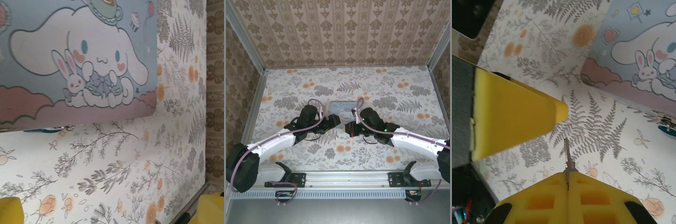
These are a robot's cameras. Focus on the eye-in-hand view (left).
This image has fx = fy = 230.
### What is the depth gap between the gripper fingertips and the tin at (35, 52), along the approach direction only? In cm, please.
Approximately 4.4 centimeters

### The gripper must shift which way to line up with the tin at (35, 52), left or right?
Left

